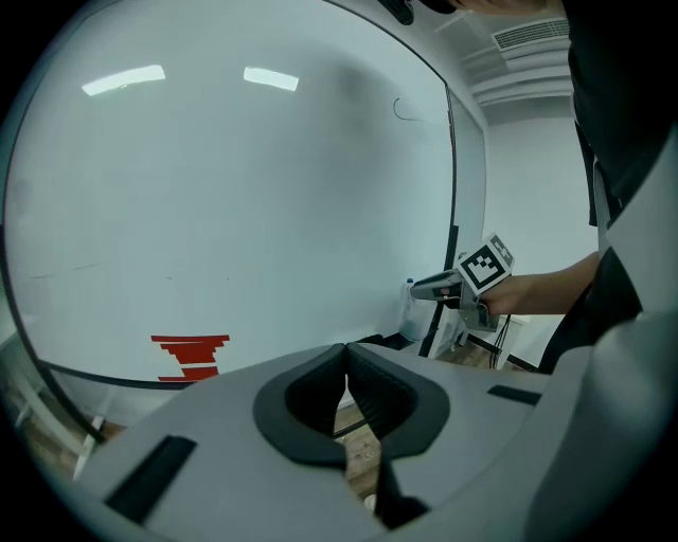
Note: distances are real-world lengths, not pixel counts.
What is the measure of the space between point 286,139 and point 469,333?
2310 millimetres

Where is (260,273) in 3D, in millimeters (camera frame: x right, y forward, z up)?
(-115, 213, -7)

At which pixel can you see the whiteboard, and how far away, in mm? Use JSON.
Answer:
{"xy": [233, 191], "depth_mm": 171}

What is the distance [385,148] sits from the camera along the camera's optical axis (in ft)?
0.861

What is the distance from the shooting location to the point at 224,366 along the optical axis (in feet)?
0.686

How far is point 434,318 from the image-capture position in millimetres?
498

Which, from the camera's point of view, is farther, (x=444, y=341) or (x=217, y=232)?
(x=444, y=341)

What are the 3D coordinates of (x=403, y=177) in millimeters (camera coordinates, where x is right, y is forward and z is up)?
(131, 300, 194)

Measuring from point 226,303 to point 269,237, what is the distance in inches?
4.47

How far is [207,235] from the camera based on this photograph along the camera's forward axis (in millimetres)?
168

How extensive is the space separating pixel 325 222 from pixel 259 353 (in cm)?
24.4

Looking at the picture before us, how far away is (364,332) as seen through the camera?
344mm

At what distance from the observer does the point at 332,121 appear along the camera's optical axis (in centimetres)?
20.4

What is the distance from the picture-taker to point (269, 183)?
19.0 centimetres

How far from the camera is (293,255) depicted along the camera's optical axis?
231mm

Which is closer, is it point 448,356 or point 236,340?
point 236,340

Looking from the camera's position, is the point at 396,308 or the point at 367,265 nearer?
the point at 367,265

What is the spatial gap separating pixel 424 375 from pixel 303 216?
227 mm
